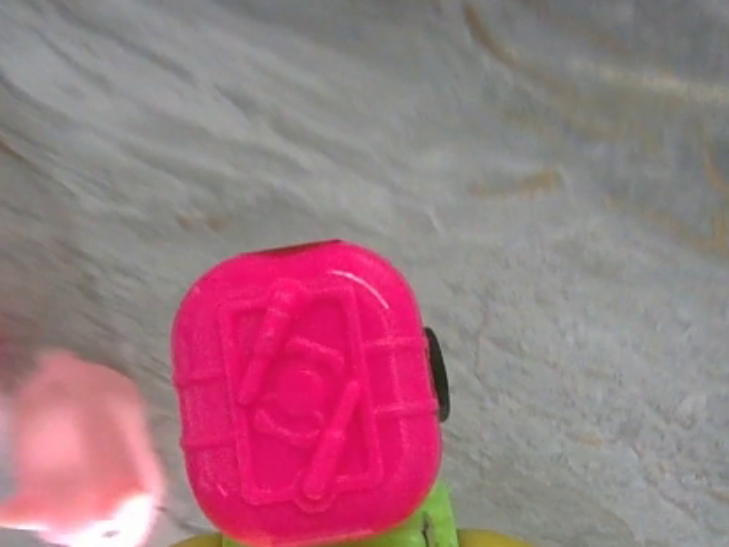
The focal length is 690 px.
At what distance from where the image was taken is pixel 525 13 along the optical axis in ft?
0.612

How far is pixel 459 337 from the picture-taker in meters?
0.173

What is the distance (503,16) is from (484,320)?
81 mm

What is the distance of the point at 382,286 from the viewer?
0.071 metres

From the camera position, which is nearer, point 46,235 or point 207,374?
point 207,374

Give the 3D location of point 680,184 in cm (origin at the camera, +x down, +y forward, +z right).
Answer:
(-2.3, 18.0, 8.1)

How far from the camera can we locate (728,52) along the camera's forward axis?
186 millimetres

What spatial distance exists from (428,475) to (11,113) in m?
0.161

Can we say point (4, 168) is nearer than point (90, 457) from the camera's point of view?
No

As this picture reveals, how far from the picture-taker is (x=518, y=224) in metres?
0.178

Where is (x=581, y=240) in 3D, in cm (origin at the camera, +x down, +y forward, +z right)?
(-0.8, 17.8, 5.5)

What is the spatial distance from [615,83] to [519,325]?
69mm

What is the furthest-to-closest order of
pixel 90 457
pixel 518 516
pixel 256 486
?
pixel 518 516 → pixel 90 457 → pixel 256 486

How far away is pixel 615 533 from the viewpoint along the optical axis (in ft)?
0.546

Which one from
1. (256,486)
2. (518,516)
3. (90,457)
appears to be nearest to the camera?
(256,486)

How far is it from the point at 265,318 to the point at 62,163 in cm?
13.3

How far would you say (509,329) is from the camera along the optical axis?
17.4 cm

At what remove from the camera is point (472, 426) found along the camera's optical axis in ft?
0.557

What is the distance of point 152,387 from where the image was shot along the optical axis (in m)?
0.170

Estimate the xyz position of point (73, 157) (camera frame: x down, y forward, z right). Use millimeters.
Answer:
(-30, 179, -76)

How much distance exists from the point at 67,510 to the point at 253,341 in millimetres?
98

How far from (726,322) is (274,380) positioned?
14.6cm
